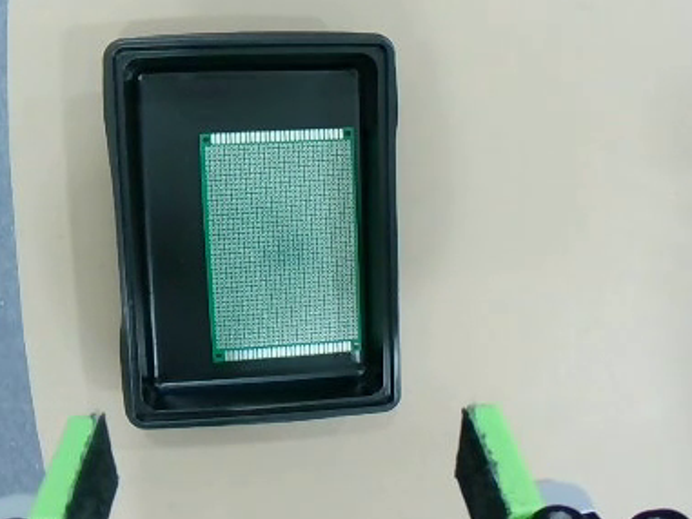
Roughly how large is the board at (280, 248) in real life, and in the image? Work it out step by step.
Real size ≈ 12.0 cm
Edge pixels: (277, 129), (284, 357)
Size in the image = √((284 - 277)² + (357 - 129)²) = 228 px
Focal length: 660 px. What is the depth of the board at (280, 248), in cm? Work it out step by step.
Distance = focal length · real size / size in the image = 660 · 12.0 / 228 = 34.7 cm
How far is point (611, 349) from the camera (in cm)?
37.5
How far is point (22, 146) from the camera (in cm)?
32.0
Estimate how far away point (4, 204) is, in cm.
114.6
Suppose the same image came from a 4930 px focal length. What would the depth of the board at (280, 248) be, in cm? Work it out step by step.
Distance = focal length · real size / size in the image = 4930 · 12.0 / 228 = 259.5 cm
